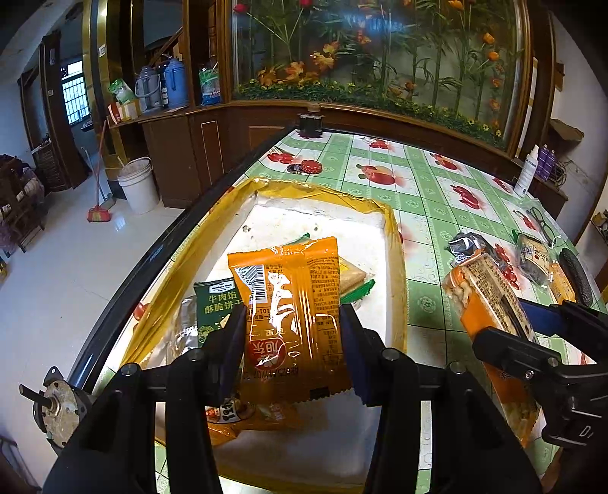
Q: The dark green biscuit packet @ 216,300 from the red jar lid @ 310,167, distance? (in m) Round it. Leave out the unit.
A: 0.31
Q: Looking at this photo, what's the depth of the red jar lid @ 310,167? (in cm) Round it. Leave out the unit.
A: 40
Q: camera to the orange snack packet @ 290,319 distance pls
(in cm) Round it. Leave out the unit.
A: 11
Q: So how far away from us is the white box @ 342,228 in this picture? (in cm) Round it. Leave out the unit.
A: 29
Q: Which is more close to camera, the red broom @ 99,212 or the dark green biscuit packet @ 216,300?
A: dark green biscuit packet
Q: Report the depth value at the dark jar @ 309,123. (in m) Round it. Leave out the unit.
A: 0.54
